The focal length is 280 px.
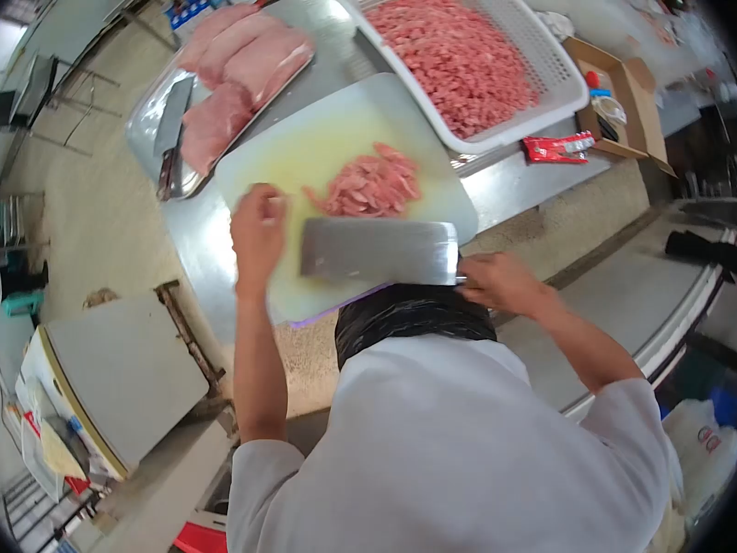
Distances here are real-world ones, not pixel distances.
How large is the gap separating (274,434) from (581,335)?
471mm

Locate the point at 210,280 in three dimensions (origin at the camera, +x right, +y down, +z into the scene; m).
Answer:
(-0.341, 0.012, 0.544)

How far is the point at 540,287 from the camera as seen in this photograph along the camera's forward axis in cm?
33.0

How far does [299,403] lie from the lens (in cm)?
158.5

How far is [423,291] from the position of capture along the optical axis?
607 mm

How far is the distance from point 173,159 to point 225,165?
0.138 meters

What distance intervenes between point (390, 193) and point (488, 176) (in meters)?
0.200

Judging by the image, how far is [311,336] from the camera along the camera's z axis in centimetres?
150.2

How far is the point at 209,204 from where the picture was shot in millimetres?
515

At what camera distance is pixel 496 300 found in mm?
355

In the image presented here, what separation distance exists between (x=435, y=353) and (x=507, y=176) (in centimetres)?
37.2

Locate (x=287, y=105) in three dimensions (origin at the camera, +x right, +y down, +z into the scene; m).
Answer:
(-0.155, -0.337, 0.467)

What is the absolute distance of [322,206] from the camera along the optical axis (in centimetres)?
45.7

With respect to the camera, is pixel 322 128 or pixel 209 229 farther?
pixel 209 229

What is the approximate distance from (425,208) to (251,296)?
305 mm

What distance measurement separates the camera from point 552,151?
44.2 cm

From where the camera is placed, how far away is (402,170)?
17.03 inches

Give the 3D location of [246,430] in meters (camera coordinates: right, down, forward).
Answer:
(-0.179, 0.234, 0.350)

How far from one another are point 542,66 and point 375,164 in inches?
16.43

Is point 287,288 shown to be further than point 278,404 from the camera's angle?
Yes
